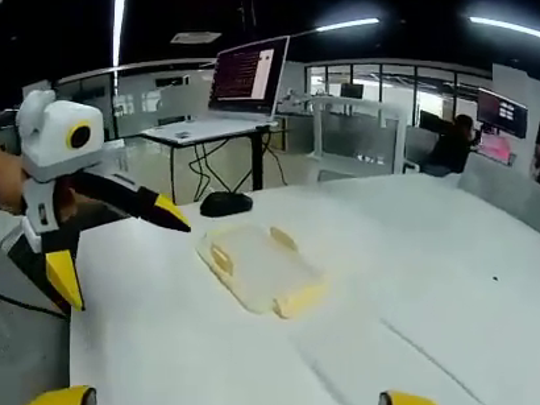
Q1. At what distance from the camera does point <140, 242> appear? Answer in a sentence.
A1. The depth is 0.417 m.

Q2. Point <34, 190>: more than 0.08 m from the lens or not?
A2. yes

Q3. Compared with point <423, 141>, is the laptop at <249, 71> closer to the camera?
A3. yes

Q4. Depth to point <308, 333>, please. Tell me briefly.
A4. Close to 0.251 m.

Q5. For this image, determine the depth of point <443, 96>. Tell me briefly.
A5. Close to 3.610 m.

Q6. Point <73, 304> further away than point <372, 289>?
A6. no

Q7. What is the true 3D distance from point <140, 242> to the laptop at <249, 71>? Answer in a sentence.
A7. My estimate is 0.553 m.

